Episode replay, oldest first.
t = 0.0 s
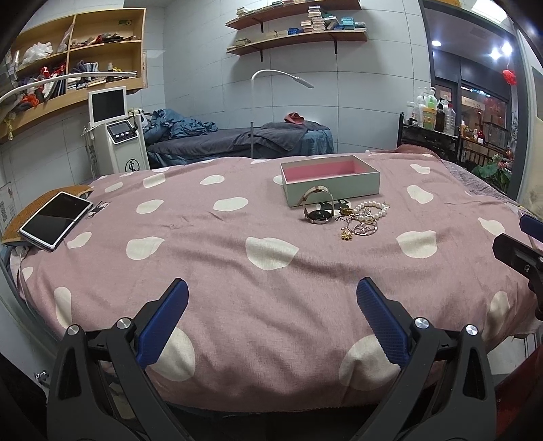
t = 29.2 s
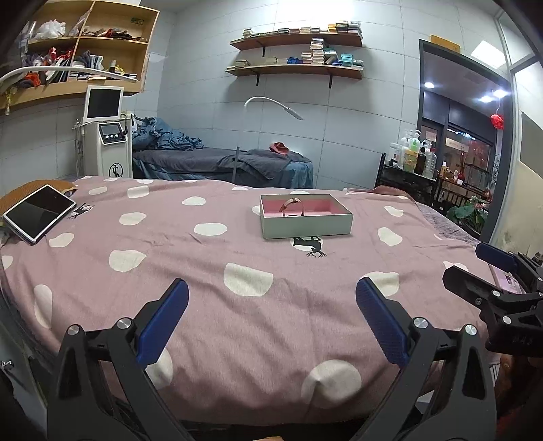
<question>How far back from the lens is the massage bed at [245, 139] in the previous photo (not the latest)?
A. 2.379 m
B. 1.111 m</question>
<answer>B</answer>
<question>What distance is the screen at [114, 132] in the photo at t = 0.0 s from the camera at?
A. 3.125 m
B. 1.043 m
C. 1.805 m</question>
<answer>B</answer>
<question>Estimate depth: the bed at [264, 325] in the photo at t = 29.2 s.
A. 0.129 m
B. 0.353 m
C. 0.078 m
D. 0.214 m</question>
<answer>D</answer>
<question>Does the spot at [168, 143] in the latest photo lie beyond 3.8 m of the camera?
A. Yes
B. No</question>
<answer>B</answer>
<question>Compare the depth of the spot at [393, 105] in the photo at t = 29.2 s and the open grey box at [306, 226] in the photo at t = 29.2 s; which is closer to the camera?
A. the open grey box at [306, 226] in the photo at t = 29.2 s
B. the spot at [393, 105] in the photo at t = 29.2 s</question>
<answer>A</answer>
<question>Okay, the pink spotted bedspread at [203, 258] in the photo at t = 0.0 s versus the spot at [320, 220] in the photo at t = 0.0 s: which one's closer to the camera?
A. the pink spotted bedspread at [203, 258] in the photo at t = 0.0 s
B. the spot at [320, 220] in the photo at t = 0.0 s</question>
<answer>A</answer>
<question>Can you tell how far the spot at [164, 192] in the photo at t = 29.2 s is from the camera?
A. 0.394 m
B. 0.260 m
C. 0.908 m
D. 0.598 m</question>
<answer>D</answer>
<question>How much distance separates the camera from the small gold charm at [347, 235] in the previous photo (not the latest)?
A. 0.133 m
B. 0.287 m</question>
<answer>B</answer>
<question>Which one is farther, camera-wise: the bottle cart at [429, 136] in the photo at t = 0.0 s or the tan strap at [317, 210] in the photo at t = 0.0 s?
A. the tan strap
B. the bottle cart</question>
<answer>B</answer>
